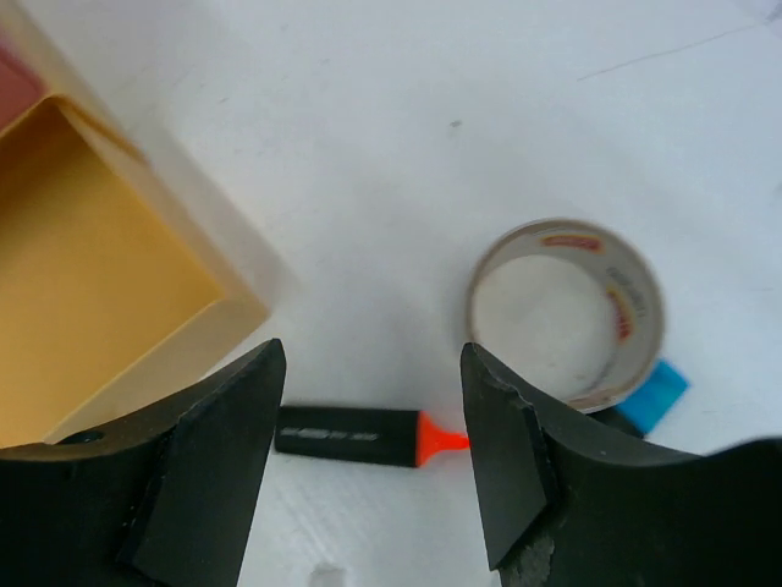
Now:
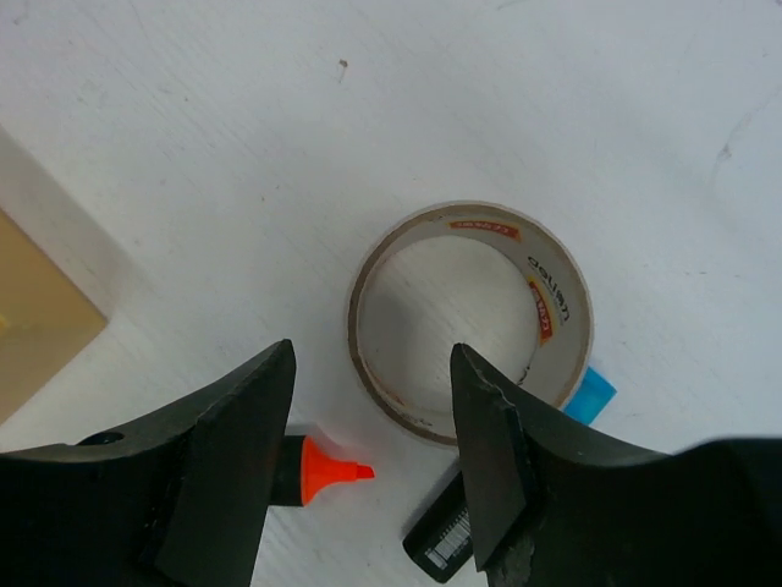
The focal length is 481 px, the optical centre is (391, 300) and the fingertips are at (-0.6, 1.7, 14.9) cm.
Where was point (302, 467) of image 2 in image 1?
[416, 436]
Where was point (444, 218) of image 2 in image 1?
[538, 233]
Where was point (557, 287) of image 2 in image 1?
[635, 293]
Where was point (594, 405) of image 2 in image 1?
[667, 397]
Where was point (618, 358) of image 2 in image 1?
[693, 358]
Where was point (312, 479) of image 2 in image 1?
[424, 447]
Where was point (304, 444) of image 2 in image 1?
[419, 417]
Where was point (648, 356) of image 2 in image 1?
[721, 357]
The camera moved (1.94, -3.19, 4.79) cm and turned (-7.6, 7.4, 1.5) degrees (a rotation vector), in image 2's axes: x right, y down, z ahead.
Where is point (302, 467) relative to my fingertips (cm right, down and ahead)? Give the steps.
In image 1: (416, 436)
Lens distortion: small
Corrected for the turn = (416, 436) rotated by (7.6, -7.4, -1.5) degrees = (357, 369)
Parallax in y = 369 − 467 = -98 px
Pixels from centre = 369 − 300 = 69 px
Depth = (focal length × move down − pixels from centre × move ahead) / parallax = (481 × (-3.19) − 69 × 4.79) / (-98) = (-1534.39 − 330.51) / (-98) = -1864.9 / (-98) = 19.0 cm
Right of the camera = (x − centre x) × depth / focal length = (302 − 391) × 19.0 / 481 = -3.5 cm
Down from the camera = (y − centre y) × depth / focal length = (467 − 300) × 19.0 / 481 = 6.6 cm
Offset = (right, down, depth) − fingertips = (-3.5, 6.6, 19.0) − (-0.6, 1.7, 14.9) = (-2.9, 4.9, 4.1) cm
Between the fingers? no
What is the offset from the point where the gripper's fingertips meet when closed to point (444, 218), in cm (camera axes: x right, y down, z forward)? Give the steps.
In image 1: (538, 233)
Lens distortion: small
Corrected for the turn = (538, 233) rotated by (7.6, -7.4, -1.5) degrees = (473, 166)
Parallax in y = 166 − 218 = -52 px
Pixels from centre = 166 − 300 = -134 px
Depth = (focal length × move down − pixels from centre × move ahead) / parallax = (481 × (-3.19) − (-134) × 4.79) / (-52) = (-1534.39 − (-641.86)) / (-52) = -892.53 / (-52) = 17.2 cm
Right of the camera = (x − centre x) × depth / focal length = (444 − 391) × 17.2 / 481 = 1.9 cm
Down from the camera = (y − centre y) × depth / focal length = (218 − 300) × 17.2 / 481 = -2.9 cm
Offset = (right, down, depth) − fingertips = (1.9, -2.9, 17.2) − (-0.6, 1.7, 14.9) = (2.5, -4.6, 2.3) cm
Between the fingers? no
